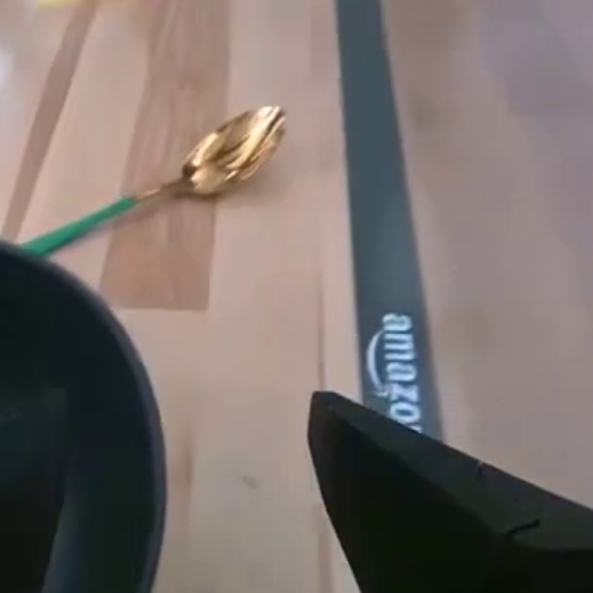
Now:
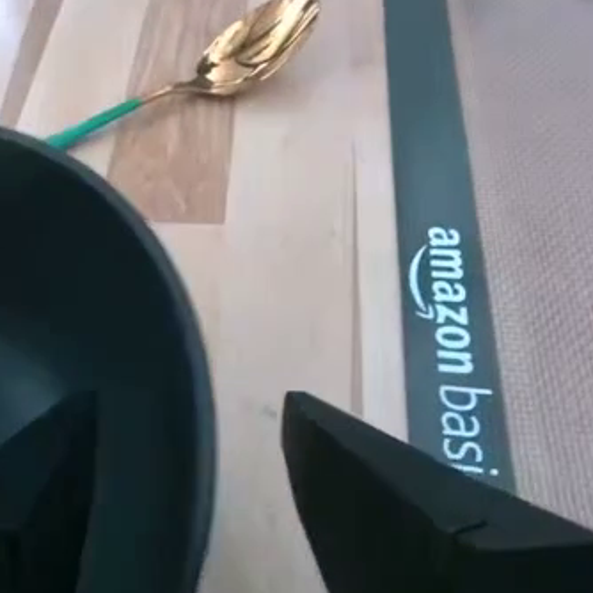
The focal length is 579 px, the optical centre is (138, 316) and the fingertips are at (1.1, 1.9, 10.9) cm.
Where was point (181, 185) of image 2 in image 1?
[169, 275]
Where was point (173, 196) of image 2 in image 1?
[162, 285]
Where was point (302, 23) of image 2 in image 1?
[271, 136]
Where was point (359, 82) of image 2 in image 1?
[323, 183]
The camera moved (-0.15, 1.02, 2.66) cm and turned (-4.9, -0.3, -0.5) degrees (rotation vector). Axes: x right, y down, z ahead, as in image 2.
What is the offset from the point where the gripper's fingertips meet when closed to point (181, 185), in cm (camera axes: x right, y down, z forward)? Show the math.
Match in image 1: (169, 275)
Lens distortion: small
Corrected for the turn = (169, 275) rotated by (4.9, 0.3, 0.5) degrees = (173, 225)
Shift in y = 225 − 185 = 40 px
Pixels from centre = 225 − 316 = -91 px
Depth = (focal length × move down − pixels from centre × move ahead) ÷ shift = (579 × 1.02 − (-91) × 2.66) ÷ 40 = (590.58 − (-242.06)) ÷ 40 = 832.64 ÷ 40 = 20.8 cm
Right of the camera = (x − centre x) × depth ÷ focal length = (181 − 138) × 20.8 ÷ 579 = 1.5 cm
Down from the camera = (y − centre y) × depth ÷ focal length = (185 − 316) × 20.8 ÷ 579 = -4.7 cm
From the fingertips = (right, down, depth) − fingertips = (1.5, -4.7, 20.8) − (1.1, 1.9, 10.9) = (0.4, -6.6, 9.9) cm
If I closed now, would that point be between the fingertips? no
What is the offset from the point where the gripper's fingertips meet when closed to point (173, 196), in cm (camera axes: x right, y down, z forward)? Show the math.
Match in image 1: (162, 285)
Lens distortion: small
Corrected for the turn = (162, 285) rotated by (4.9, 0.3, 0.5) degrees = (166, 235)
Shift in y = 235 − 196 = 39 px
Pixels from centre = 235 − 316 = -81 px
Depth = (focal length × move down − pixels from centre × move ahead) ÷ shift = (579 × 1.02 − (-81) × 2.66) ÷ 39 = (590.58 − (-215.46)) ÷ 39 = 806.04 ÷ 39 = 20.7 cm
Right of the camera = (x − centre x) × depth ÷ focal length = (173 − 138) × 20.7 ÷ 579 = 1.3 cm
Down from the camera = (y − centre y) × depth ÷ focal length = (196 − 316) × 20.7 ÷ 579 = -4.3 cm
From the fingertips = (right, down, depth) − fingertips = (1.3, -4.3, 20.7) − (1.1, 1.9, 10.9) = (0.2, -6.2, 9.8) cm
If I closed now, would that point be between the fingertips? no
